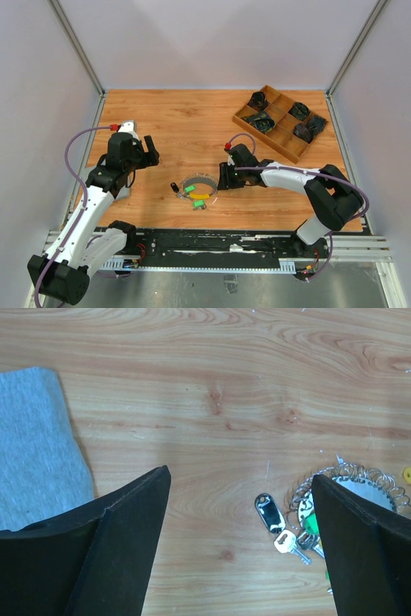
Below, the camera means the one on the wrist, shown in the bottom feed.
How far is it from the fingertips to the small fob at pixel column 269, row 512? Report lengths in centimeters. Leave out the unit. 18.8
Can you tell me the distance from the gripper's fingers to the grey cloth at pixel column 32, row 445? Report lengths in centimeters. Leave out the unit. 21.1
